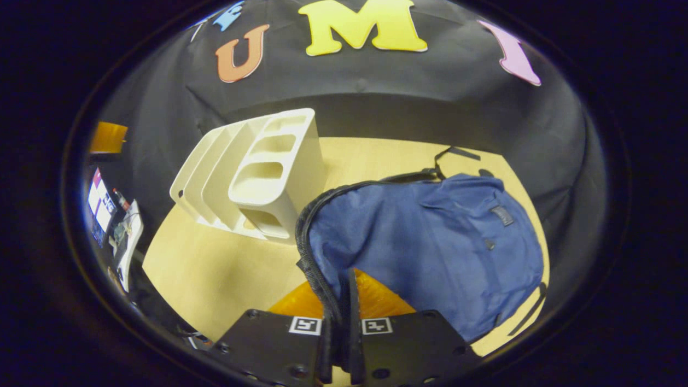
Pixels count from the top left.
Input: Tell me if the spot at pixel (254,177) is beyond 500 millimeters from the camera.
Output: no
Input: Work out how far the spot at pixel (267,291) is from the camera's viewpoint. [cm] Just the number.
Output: 25.3
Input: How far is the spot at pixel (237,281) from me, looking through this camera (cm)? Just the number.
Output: 27.5
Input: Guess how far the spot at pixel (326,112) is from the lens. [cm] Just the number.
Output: 56.9
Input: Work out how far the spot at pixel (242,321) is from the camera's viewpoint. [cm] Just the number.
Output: 5.4
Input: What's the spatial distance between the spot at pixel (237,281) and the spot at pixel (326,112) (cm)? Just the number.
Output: 61.8
